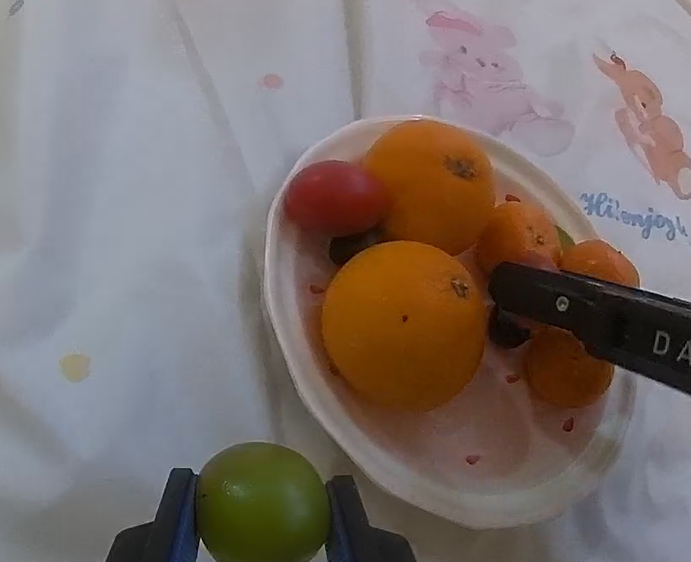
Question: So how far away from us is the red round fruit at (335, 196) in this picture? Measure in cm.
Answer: It's roughly 19.9 centimetres from the lens.

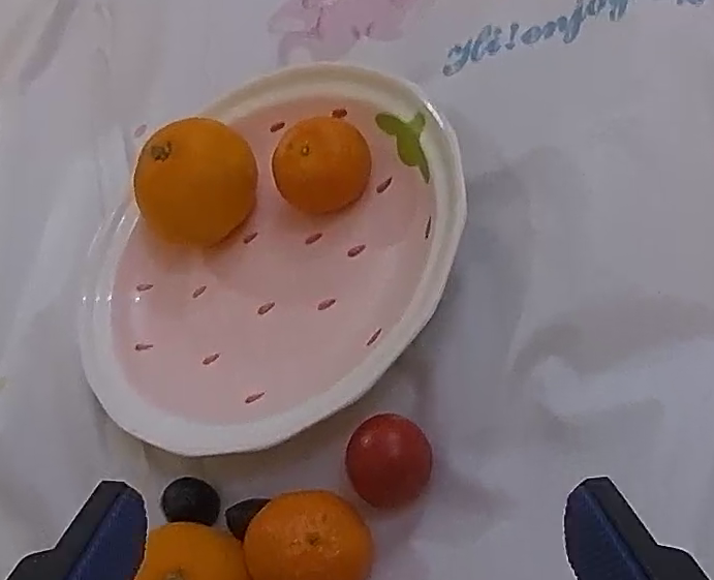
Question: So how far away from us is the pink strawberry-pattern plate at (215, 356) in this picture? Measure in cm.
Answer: It's roughly 28.6 centimetres from the lens.

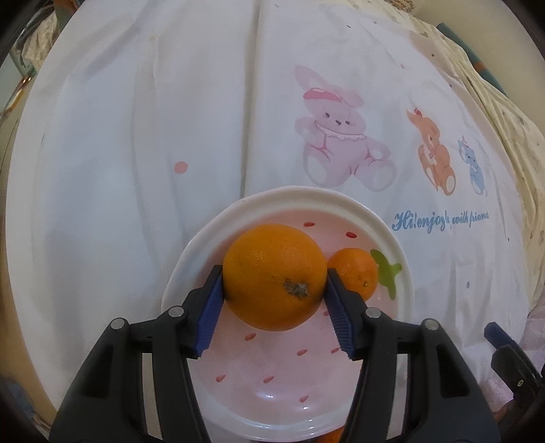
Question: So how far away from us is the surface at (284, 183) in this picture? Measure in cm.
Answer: It's roughly 16.1 centimetres from the lens.

